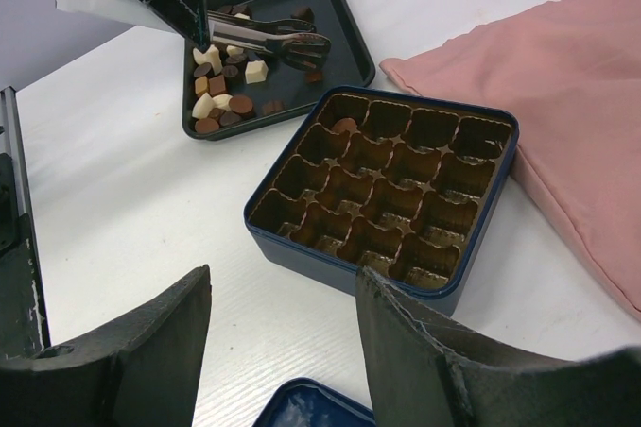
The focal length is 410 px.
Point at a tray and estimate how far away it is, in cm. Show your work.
Pixel: (375, 197)
Edge pixels: (287, 147), (485, 225)
Size in pixels = sqrt((485 - 287)**2 + (225 - 147)**2) = 213 px
Actual size ~ 18.6 cm
Depth = focal length * actual size / size in pixels = 410 * 18.6 / 213 = 35.8 cm
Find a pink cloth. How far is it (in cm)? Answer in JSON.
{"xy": [579, 63], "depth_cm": 37.4}
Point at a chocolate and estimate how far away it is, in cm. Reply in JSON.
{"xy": [206, 127], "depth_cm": 49.7}
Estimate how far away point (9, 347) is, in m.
0.410
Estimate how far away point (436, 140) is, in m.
0.380
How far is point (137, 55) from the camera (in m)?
0.676
